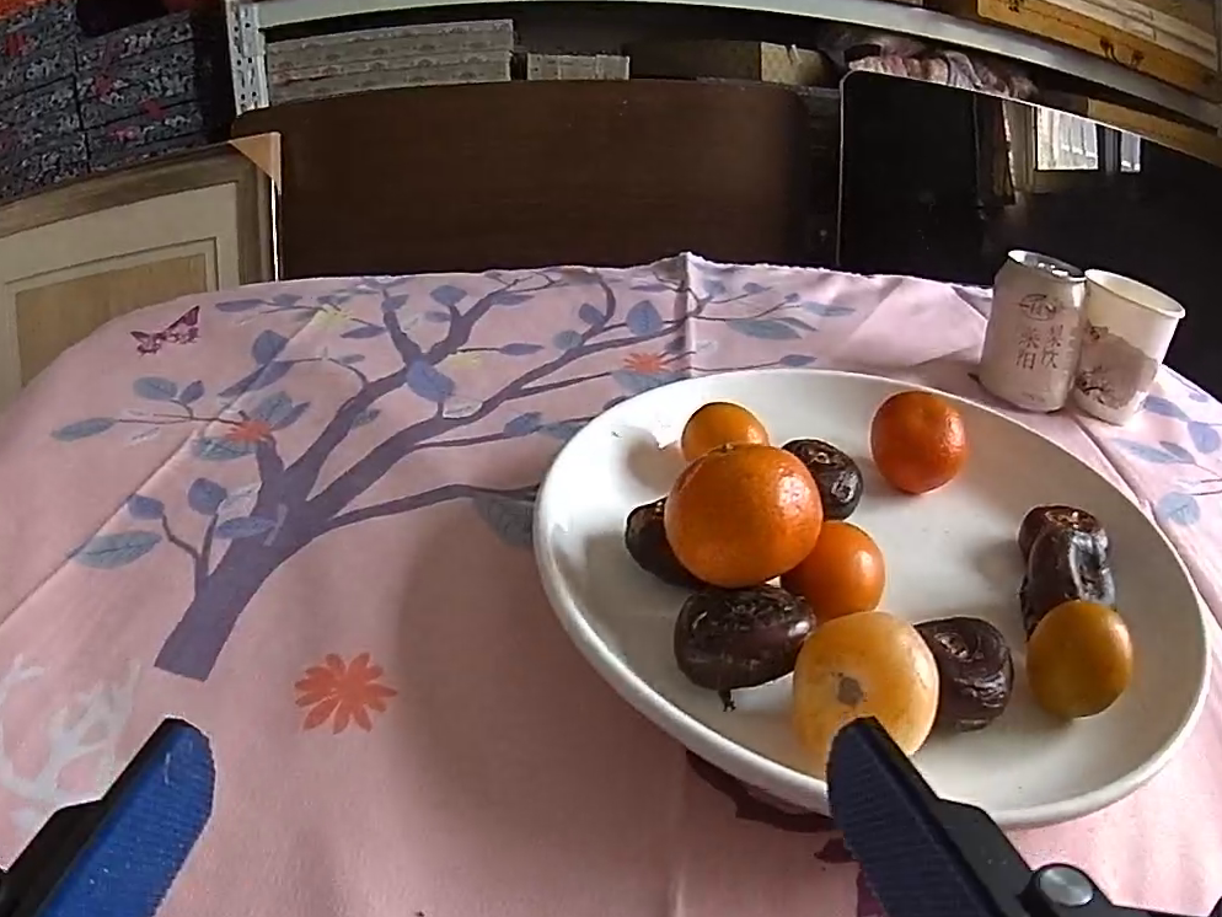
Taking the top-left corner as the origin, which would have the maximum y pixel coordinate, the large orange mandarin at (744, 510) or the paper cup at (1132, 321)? the large orange mandarin
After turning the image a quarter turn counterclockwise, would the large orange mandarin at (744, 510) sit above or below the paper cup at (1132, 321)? below
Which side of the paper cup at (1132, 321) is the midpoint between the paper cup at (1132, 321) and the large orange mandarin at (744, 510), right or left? left
